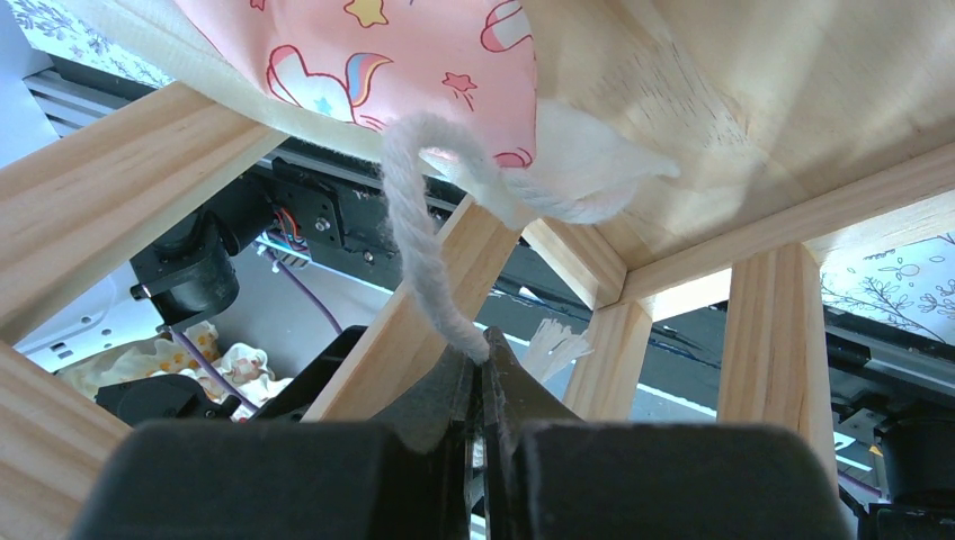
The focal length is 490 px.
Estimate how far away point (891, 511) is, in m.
0.298
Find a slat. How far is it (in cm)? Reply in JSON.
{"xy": [167, 128], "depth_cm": 13.3}
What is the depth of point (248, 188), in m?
0.463
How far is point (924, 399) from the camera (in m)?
0.333
